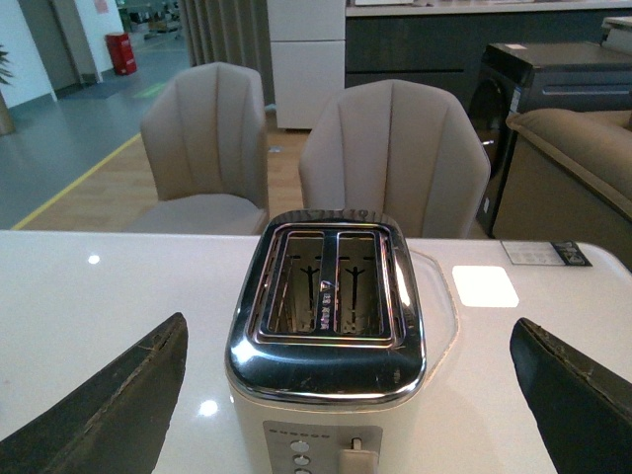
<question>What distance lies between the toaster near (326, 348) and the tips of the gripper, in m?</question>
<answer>0.195m</answer>
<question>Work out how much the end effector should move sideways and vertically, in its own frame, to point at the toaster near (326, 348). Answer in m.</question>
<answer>left by 0.001m, then down by 0.141m</answer>
